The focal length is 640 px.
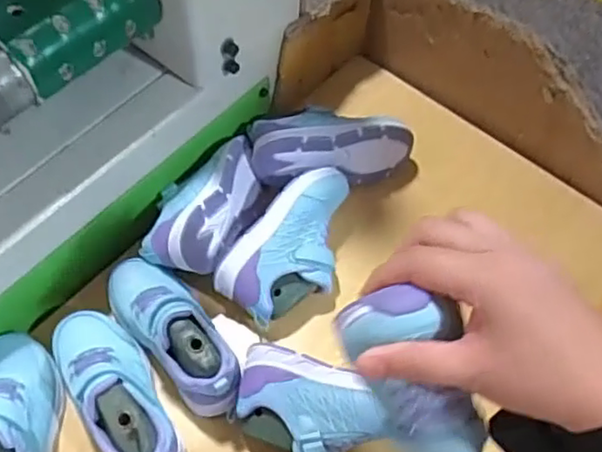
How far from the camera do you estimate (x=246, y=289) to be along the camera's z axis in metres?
0.621

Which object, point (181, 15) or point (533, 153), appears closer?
point (181, 15)

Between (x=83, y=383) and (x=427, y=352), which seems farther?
(x=83, y=383)

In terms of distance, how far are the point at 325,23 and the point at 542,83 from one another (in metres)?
0.247

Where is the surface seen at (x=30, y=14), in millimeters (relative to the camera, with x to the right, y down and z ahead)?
(-223, -173, 525)

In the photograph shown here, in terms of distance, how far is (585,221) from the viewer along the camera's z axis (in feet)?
2.323

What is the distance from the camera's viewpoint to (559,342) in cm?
31.0

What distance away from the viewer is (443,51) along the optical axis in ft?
2.540

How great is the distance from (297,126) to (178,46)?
0.148 m

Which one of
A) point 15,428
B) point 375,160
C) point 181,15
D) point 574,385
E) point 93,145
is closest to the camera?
point 574,385

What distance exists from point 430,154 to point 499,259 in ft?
1.458

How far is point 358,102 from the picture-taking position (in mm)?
804

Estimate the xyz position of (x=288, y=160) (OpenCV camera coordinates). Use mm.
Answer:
(-13, -69, 679)

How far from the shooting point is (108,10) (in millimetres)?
540

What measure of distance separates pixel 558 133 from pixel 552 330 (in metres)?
0.477

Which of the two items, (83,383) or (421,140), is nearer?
(83,383)

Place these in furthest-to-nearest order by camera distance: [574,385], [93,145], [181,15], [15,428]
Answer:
[93,145]
[181,15]
[15,428]
[574,385]

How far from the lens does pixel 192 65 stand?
616 millimetres

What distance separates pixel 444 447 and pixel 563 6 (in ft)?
6.731

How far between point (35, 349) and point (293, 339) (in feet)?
0.809

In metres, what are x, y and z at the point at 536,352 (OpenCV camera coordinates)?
(0.113, 0.061, 0.308)

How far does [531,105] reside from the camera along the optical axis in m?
0.738

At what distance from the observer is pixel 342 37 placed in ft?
2.601
